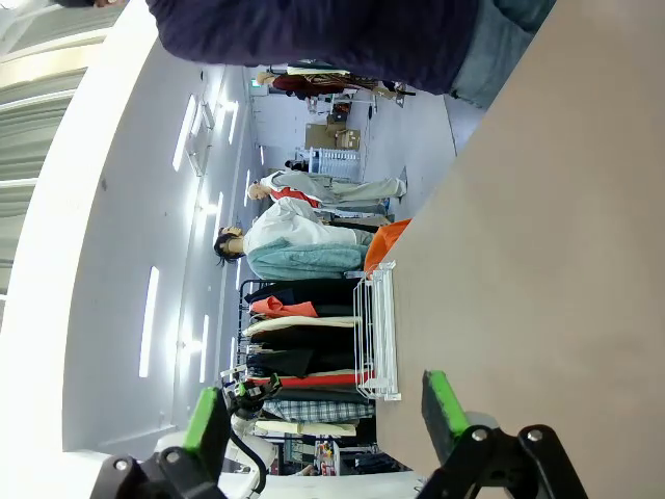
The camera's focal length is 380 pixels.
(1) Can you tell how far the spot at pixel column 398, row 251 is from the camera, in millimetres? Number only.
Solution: 1066
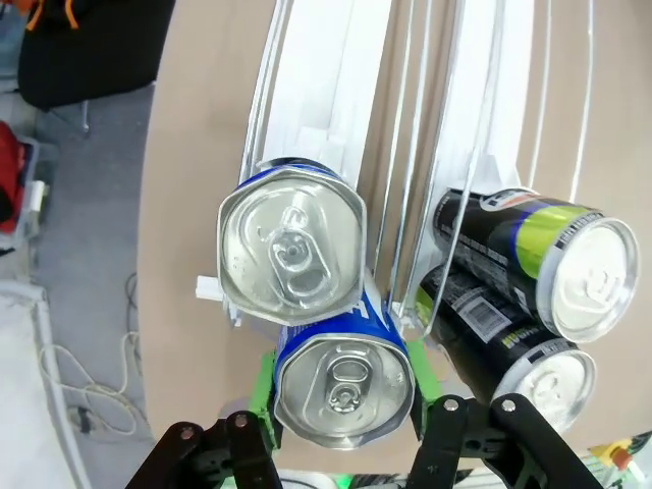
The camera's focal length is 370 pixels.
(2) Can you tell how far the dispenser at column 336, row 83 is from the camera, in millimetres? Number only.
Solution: 230
